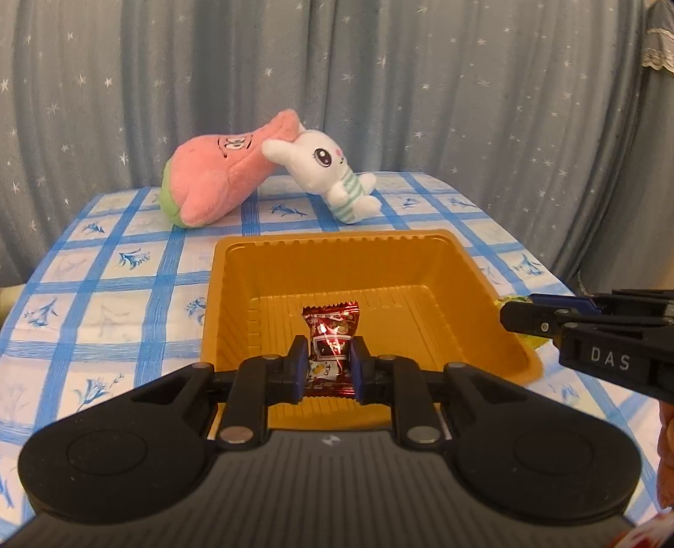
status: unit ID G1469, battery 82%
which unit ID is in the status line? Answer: The unit ID is G1469.
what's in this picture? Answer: A gripper's-eye view of a table with a blue and white checked cloth, two plush toys, an open tray and a small red packet, with a second gripper reaching in from the right.
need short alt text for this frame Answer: A black gripper with a shiny red packet between its fingers, in front of a tray on a checked cloth.
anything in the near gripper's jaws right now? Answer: a shiny dark red wrapped packet
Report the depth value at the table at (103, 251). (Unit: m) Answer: 0.387
